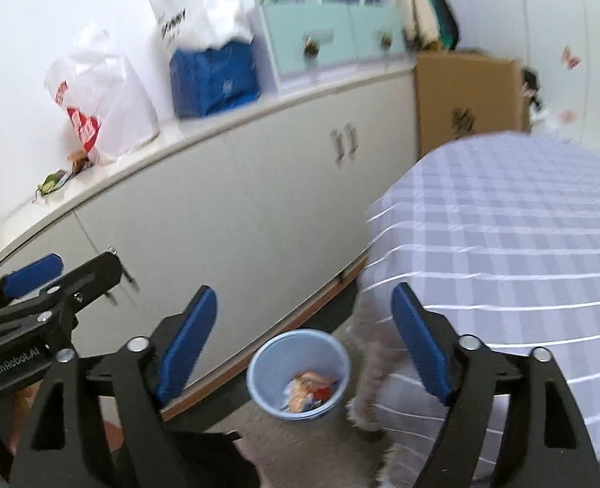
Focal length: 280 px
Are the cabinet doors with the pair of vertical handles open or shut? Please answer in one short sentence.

The cabinet doors are shut.

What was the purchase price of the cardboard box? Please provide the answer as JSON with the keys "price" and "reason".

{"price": null, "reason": "The purchase price cannot be determined from the photo."}

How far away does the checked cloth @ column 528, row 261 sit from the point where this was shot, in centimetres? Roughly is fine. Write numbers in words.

Nineteen centimetres.

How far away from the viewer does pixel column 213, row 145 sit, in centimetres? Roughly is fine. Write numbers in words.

Fifty-eight centimetres.

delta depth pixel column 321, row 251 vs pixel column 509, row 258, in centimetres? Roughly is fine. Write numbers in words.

Seventy-eight centimetres.

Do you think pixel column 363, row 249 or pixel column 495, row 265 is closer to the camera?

Pixel column 495, row 265.

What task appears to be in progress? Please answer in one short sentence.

The specific task is unclear, but the open gripper appears to be facing a round bin on the floor, possibly to approach it.

